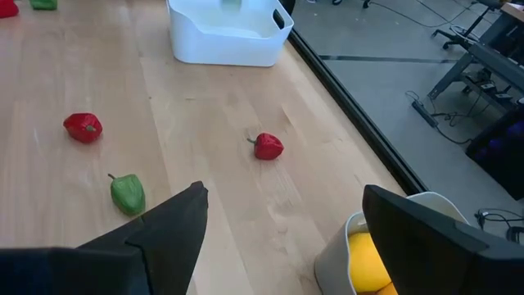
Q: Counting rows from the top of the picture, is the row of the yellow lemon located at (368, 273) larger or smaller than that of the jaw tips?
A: Larger
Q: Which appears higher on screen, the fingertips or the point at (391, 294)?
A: The fingertips
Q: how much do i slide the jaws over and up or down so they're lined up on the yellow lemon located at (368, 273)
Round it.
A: Right by 0.08 metres, down by 0.12 metres
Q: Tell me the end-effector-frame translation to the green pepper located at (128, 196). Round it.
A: Left by 0.13 metres, down by 0.07 metres, forward by 0.11 metres
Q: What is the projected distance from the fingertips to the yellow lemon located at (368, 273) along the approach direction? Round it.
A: 0.08 metres
